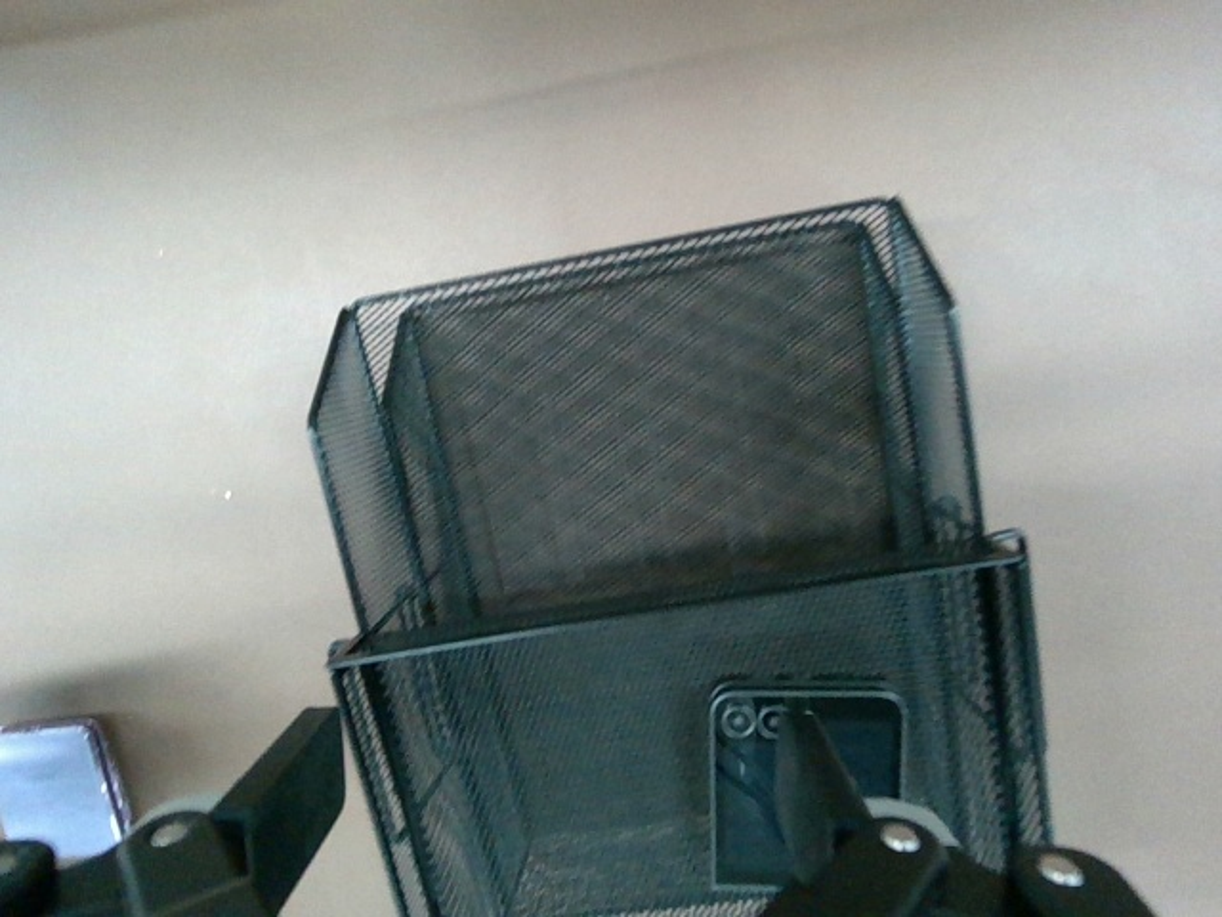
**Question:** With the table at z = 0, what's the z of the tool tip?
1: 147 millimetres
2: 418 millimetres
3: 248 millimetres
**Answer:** 3

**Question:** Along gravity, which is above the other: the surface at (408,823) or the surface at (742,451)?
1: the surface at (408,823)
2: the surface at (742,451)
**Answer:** 1

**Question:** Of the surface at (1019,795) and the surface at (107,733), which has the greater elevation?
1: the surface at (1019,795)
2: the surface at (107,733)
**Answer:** 1

